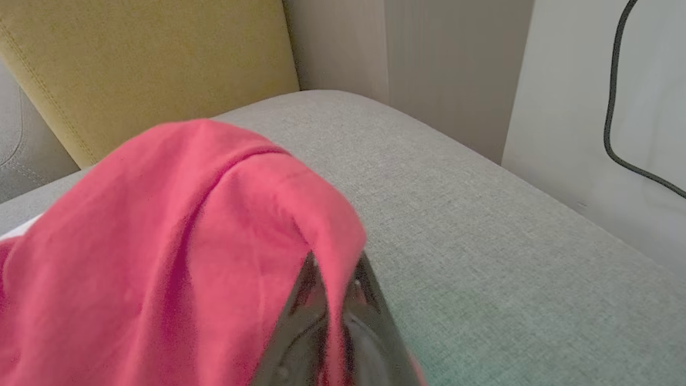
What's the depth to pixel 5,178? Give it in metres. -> It's 0.434 metres away.
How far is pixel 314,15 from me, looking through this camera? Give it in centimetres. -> It's roughly 47.5 centimetres from the lens.
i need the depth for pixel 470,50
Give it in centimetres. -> Roughly 45.4 centimetres.
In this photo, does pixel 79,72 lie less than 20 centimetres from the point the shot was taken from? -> No
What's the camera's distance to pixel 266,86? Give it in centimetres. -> Maybe 50.9 centimetres.
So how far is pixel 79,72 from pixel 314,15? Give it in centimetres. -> 26.6 centimetres
